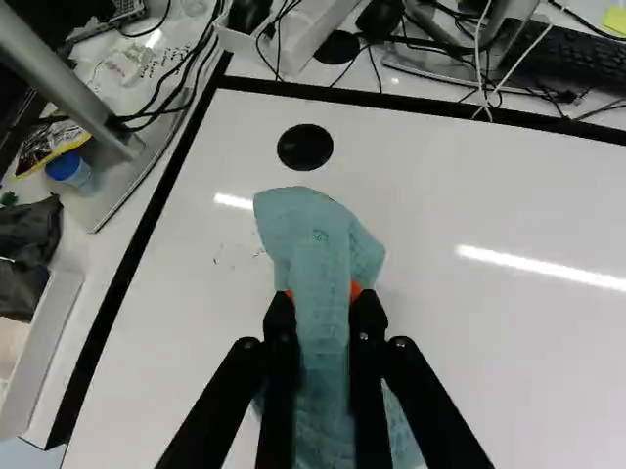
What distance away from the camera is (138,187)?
42.0 cm

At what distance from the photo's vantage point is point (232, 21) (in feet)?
1.30

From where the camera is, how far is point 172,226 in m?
0.34

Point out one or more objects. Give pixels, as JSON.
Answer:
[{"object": "green towel", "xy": [318, 230]}]

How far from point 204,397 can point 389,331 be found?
23.3 centimetres

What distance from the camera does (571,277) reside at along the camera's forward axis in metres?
0.29

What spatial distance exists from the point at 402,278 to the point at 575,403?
0.768 ft

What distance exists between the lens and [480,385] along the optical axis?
262 millimetres

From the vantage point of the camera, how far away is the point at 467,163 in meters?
0.34

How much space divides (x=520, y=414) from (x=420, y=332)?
0.14 meters

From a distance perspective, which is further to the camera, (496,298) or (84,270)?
(84,270)

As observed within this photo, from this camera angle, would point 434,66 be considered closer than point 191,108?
Yes

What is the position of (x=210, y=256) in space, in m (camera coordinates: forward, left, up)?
(0.323, 0.154, -0.018)

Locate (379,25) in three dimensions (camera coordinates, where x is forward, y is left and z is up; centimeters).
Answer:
(40.0, -10.0, 38.1)

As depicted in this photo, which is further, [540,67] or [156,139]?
[156,139]

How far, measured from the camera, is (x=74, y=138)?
38.9cm

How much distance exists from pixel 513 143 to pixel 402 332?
0.34m

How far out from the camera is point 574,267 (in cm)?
29.3
